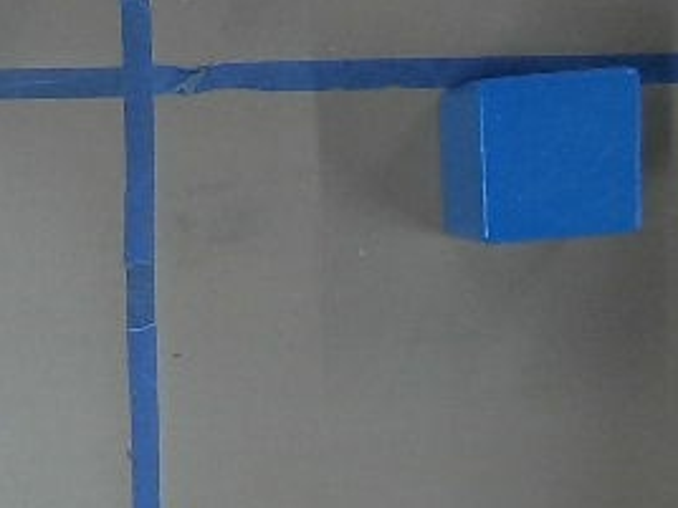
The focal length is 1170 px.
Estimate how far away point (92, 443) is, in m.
0.422
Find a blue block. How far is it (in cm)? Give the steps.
Location: (542, 150)
Edges: (444, 161), (639, 151)
Apparent size = sqrt((639 - 444)^2 + (161 - 151)^2) = 195 px
Real size: about 6.1 cm
Depth = focal length * real size / apparent size = 1170 * 6.1 / 195 = 36.6 cm
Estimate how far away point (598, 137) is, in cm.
35.5
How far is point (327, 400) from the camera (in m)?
0.421
